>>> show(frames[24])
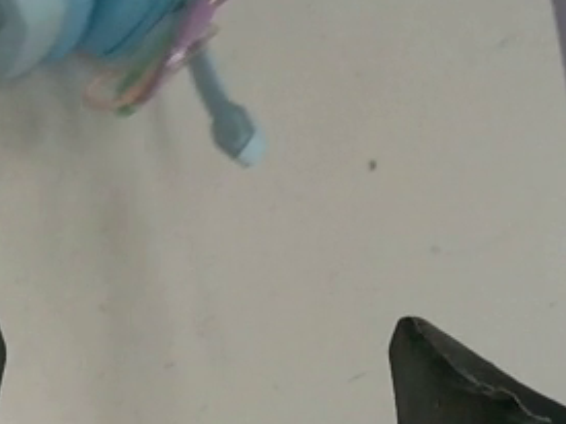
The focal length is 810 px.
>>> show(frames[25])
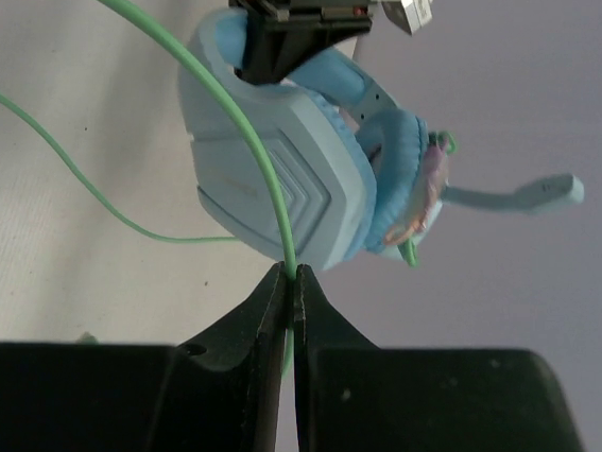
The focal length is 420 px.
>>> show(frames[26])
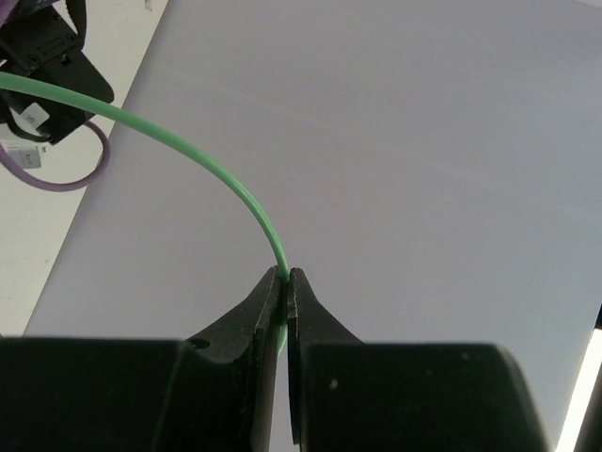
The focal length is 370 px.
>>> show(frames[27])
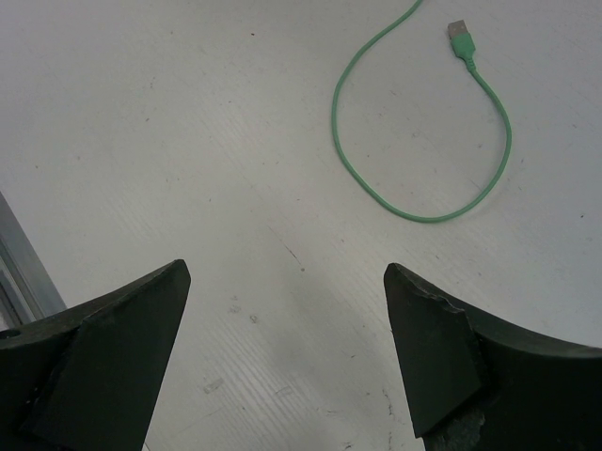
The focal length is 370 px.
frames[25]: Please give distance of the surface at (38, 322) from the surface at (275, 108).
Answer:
361 millimeters
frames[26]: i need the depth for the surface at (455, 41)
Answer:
695 millimeters
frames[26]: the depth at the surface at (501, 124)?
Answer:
680 millimeters
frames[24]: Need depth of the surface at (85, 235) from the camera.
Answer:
381 millimeters
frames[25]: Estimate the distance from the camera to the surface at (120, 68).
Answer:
454 millimeters
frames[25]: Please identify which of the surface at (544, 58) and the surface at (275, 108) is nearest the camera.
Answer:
The surface at (275, 108)
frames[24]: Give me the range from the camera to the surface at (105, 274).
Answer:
386 millimeters
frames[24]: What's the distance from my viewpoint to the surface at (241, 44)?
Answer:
447 millimeters
